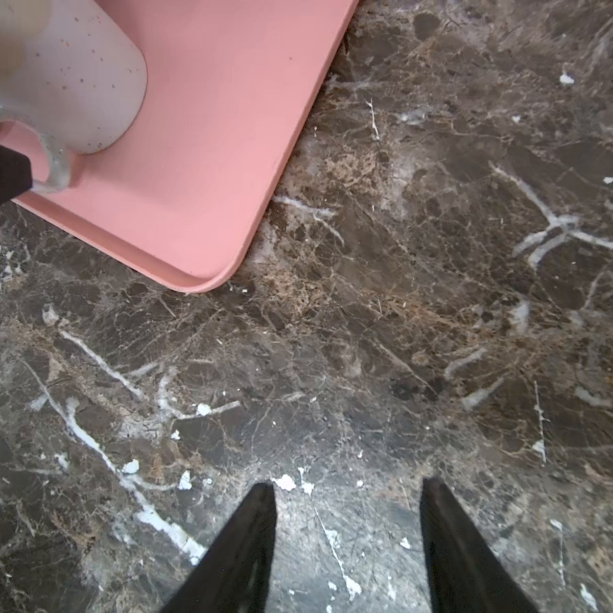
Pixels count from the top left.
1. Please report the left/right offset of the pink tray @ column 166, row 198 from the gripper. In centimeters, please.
11.8 cm to the left or so.
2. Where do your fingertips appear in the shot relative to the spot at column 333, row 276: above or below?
The fingertips appear below the spot at column 333, row 276 in the shot.
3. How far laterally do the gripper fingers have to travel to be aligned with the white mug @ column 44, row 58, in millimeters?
From here, 166 mm to the left.
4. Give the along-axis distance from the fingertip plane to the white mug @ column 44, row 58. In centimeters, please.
About 16.8 cm along the axis.
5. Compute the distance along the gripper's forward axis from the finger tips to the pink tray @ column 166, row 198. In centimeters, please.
17.3 cm.
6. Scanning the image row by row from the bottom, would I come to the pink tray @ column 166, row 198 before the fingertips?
No.
